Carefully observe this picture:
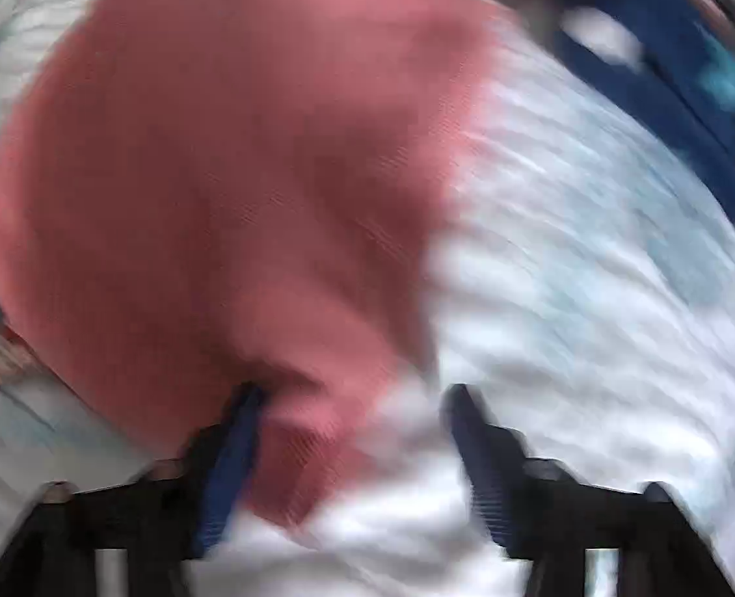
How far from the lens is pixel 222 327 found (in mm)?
110

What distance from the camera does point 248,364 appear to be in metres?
0.11

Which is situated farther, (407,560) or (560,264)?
(560,264)

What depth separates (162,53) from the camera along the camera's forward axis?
0.13m

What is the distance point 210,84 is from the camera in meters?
0.13

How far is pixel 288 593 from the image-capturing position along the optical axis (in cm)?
11.2

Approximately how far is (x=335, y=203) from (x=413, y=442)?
0.08 metres

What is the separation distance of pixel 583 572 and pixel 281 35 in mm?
192

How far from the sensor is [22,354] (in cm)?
12.0

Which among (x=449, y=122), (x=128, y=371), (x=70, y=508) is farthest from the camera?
(x=449, y=122)

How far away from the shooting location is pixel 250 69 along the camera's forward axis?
13.3cm

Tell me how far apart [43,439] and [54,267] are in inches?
2.80

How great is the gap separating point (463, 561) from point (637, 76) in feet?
0.79

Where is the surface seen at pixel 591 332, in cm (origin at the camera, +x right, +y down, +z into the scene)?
(9.3, 1.4, 14.8)

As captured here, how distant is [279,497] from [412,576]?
60 mm

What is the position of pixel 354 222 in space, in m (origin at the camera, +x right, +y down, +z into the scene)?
(-0.004, -0.024, 0.124)

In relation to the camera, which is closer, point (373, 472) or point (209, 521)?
point (209, 521)

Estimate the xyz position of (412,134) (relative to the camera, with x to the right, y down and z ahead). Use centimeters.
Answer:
(1.6, -5.8, 13.4)

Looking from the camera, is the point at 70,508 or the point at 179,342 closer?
the point at 70,508

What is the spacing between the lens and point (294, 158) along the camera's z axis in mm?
127

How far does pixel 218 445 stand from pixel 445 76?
6.06 inches

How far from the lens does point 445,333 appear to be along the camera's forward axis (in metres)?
0.14

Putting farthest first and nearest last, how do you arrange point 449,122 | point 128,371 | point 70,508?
point 449,122, point 128,371, point 70,508
